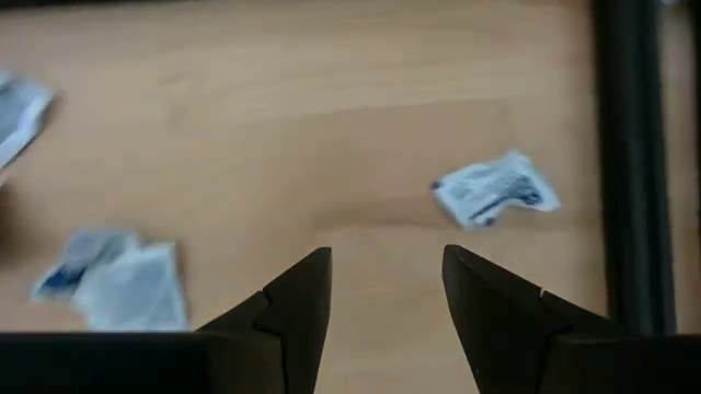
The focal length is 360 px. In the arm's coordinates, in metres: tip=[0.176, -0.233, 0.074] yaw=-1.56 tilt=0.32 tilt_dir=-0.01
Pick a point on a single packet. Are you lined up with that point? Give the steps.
Single packet: pixel (495, 188)
Going straight down, the gripper lands at: (369, 227)
Error right in the image ≈ 0.067 m
Error up in the image ≈ 0.021 m
Image right, in the arm's axes = (cos(yaw), sin(yaw)) = (cos(-1.56), sin(-1.56)) = (0.011, -1.000)
Image up, in the arm's axes = (-sin(yaw), cos(yaw)) = (1.000, 0.011)
Move = error right × image right + error up × image up = 0.067 × (0.011, -1.000) + 0.021 × (1.000, 0.011) = (0.022, -0.067) m
New position = tip + move = (0.176, -0.233) + (0.022, -0.067) = (0.198, -0.300) m
Length of the move = √(0.022² + (-0.067)²) = 0.071 m
Lined up (within 0.02 m)? 0.071 ≥ 0.02, so no
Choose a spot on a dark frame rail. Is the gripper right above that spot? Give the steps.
Dark frame rail: pixel (629, 164)
Going straight down, the gripper lands at: (369, 227)
Error right in the image ≈ 0.136 m
Error up in the image ≈ 0.034 m
Image right, in the arm's axes = (cos(yaw), sin(yaw)) = (cos(-1.56), sin(-1.56)) = (0.011, -1.000)
Image up, in the arm's axes = (-sin(yaw), cos(yaw)) = (1.000, 0.011)
Move = error right × image right + error up × image up = 0.136 × (0.011, -1.000) + 0.034 × (1.000, 0.011) = (0.035, -0.136) m
New position = tip + move = (0.176, -0.233) + (0.035, -0.136) = (0.211, -0.369) m
Length of the move = √(0.035² + (-0.136)²) = 0.140 m
Lined up (within 0.02 m)? 0.140 ≥ 0.02, so no
